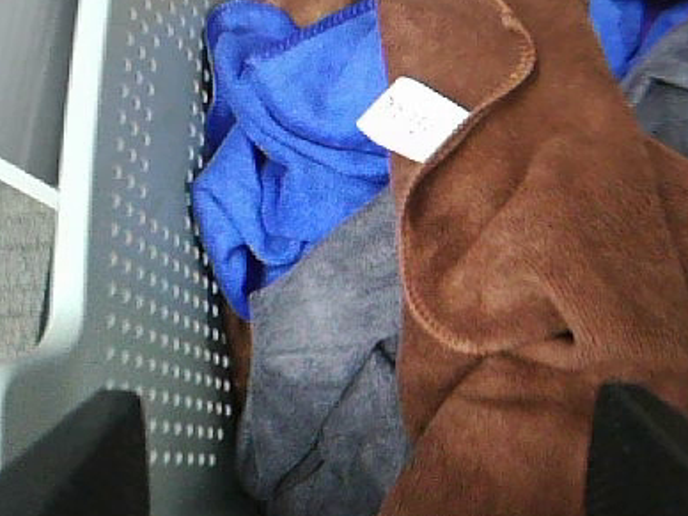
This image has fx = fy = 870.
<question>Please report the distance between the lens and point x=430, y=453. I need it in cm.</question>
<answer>24.8 centimetres.</answer>
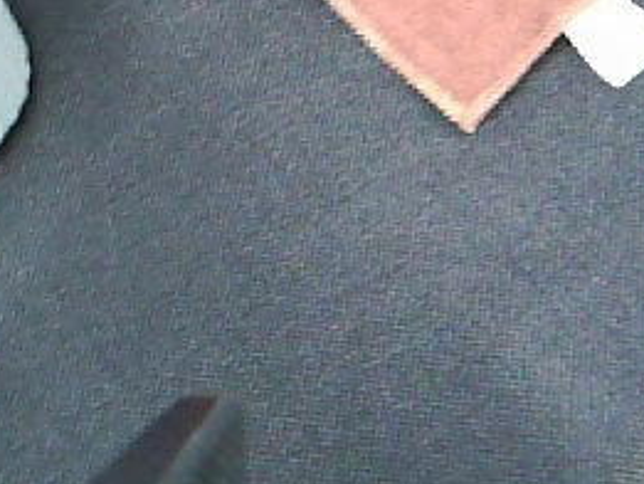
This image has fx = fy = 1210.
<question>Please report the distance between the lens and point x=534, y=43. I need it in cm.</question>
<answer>40.0 centimetres.</answer>
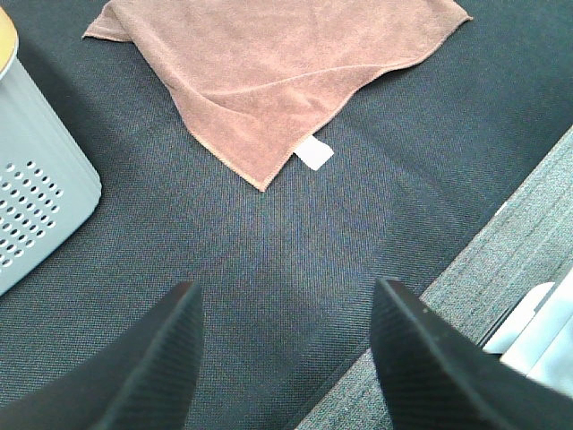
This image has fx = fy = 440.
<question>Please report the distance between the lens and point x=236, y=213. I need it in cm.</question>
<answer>39.3 centimetres.</answer>
